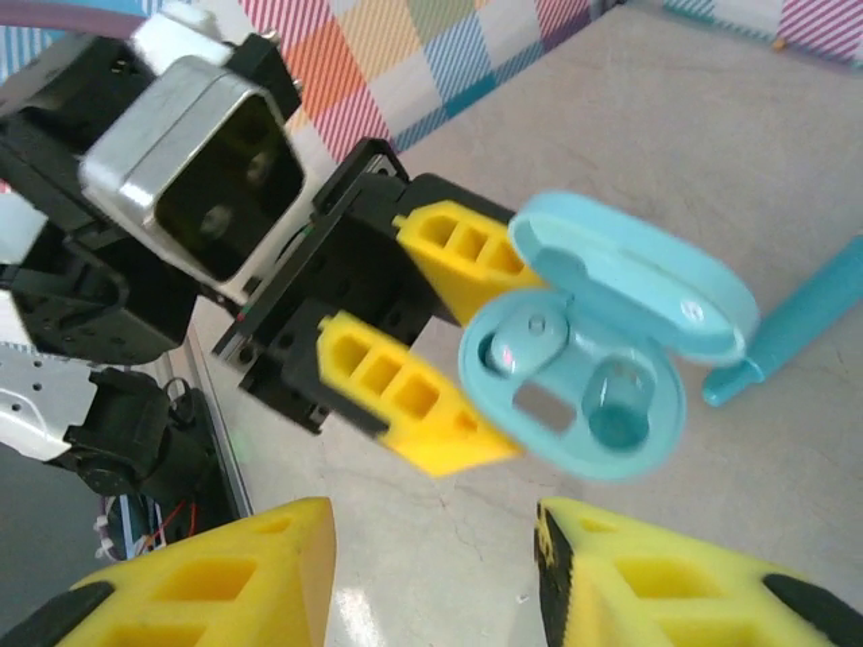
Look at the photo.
[request] Of the teal pen near 831,293 and the earbud near 531,337, is the teal pen near 831,293 the one that isn't nearer the camera?
[1] no
[2] yes
[reply] 2
[request] Along the image's horizontal, which way should someone push the earbud near 531,337 to move it toward the teal pen near 831,293, right or left?
[1] left
[2] right
[reply] 2
[request] From which side should air be blown at the teal pen near 831,293 to move it toward the photo's middle, right or left?
[1] right
[2] left
[reply] 1
